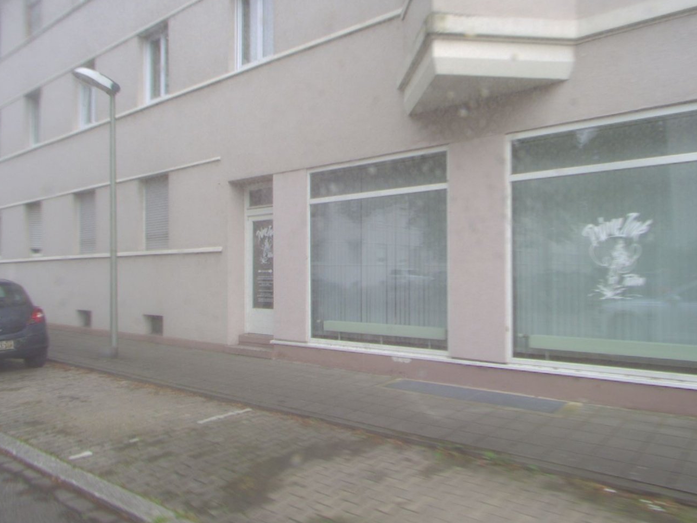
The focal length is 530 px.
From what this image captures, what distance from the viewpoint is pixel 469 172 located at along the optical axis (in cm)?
657

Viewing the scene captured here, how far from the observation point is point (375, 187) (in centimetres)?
794

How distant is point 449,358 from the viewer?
6728 mm

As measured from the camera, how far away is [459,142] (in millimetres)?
6660

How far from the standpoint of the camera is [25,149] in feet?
52.2

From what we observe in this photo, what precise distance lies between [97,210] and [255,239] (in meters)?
5.26

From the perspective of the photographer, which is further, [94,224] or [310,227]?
[94,224]

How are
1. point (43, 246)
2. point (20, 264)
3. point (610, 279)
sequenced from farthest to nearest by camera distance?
point (20, 264), point (43, 246), point (610, 279)

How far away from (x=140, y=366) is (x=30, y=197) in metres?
9.83

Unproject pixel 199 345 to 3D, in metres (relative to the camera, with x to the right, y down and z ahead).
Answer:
(-2.78, 1.51, 10.15)

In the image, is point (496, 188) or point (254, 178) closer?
point (496, 188)

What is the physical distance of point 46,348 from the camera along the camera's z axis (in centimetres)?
903

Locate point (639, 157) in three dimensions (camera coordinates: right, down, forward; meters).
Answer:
(3.16, -1.09, 5.64)

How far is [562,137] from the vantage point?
626 centimetres

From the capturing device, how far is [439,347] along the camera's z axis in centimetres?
701

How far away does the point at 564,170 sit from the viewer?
5.84 meters

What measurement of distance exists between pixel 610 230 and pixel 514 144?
1621 mm

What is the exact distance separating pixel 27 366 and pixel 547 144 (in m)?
8.93

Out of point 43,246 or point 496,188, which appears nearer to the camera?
point 496,188

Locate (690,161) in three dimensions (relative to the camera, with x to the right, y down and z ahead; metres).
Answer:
(3.35, -0.94, 5.05)

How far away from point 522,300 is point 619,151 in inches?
77.4

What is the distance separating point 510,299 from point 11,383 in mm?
6884

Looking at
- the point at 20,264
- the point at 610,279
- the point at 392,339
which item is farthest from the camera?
the point at 20,264
